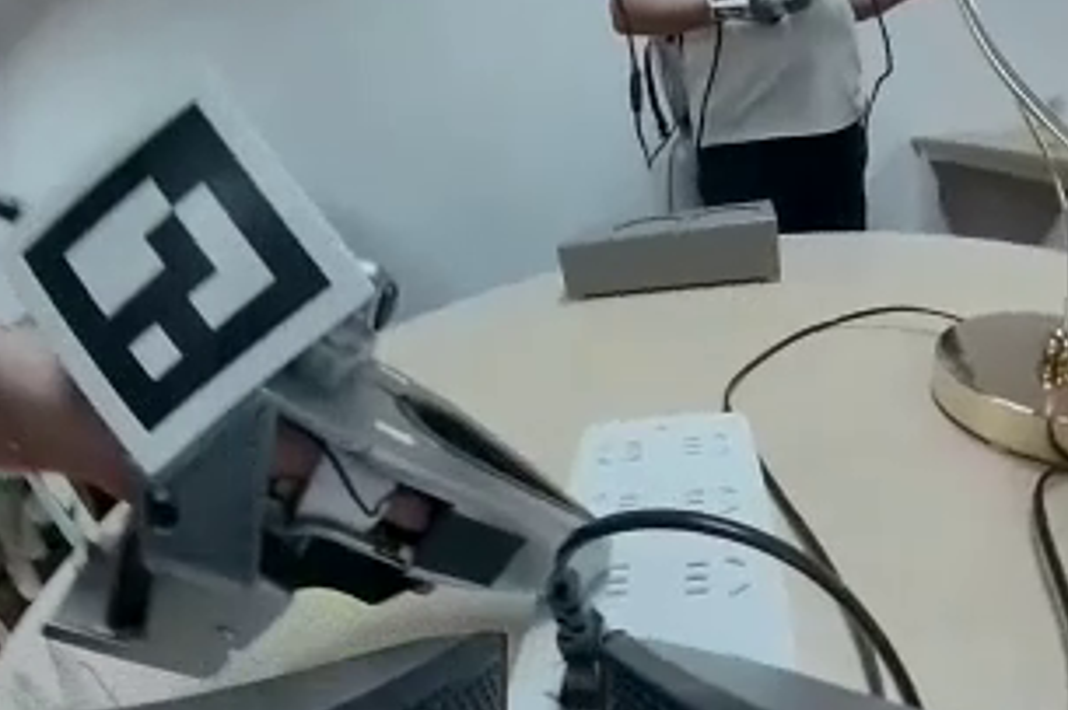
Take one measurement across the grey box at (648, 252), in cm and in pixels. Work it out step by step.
Real span ≈ 22.3 cm
Opposite edges: (562, 261), (775, 241)
Span in the image = √((775 - 562)² + (261 - 241)²) = 214 px
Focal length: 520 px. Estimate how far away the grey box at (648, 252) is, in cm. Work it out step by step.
Depth = focal length · real span / span in the image = 520 · 22.3 / 214 = 54.2 cm
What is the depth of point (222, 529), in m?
0.11
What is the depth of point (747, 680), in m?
0.08
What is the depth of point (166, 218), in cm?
9.4
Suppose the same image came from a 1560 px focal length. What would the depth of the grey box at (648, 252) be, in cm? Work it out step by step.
Depth = focal length · real span / span in the image = 1560 · 22.3 / 214 = 162.6 cm
